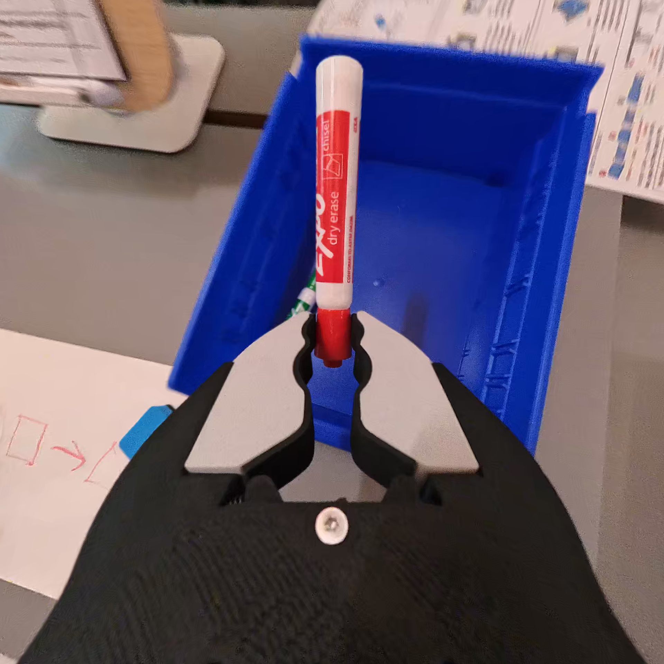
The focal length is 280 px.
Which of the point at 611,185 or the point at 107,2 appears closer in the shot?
the point at 107,2

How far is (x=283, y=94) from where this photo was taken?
0.207 metres

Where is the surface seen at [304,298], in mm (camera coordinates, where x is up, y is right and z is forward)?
(32, -26, 263)

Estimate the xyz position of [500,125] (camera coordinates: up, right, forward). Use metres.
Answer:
(0.171, 0.139, 0.231)

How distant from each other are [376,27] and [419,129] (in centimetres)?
19.8

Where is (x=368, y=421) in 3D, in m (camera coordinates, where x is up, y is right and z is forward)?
(-0.024, 0.010, 0.074)

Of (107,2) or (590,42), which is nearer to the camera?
(107,2)

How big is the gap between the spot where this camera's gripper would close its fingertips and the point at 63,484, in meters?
0.341

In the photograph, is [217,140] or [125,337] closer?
[125,337]

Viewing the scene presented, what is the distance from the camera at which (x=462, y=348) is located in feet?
0.842

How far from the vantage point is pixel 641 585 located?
238mm

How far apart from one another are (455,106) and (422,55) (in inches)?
1.83

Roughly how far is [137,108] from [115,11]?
5.9cm

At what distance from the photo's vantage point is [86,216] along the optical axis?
33.4 centimetres

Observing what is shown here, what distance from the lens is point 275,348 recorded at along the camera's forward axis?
0.102 m

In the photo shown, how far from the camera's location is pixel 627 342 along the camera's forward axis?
0.919 feet

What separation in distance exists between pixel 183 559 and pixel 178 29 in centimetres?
57.3

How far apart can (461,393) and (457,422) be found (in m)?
0.012

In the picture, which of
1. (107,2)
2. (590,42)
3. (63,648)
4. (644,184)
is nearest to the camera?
(63,648)

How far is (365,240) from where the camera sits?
0.286 m

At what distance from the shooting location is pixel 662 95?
27.8cm

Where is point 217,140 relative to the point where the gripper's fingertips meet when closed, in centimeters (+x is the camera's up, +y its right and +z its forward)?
(22.1, -13.7, 18.7)

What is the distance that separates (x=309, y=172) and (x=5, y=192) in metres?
0.403

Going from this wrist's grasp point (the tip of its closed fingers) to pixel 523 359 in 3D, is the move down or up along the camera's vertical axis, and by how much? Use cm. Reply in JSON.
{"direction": "down", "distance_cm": 2.4}

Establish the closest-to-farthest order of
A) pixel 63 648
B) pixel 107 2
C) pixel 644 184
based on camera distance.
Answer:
pixel 63 648 → pixel 107 2 → pixel 644 184

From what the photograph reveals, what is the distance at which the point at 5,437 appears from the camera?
0.967 feet

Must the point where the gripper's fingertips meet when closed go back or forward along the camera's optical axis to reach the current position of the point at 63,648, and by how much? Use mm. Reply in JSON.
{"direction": "back", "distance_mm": 105}
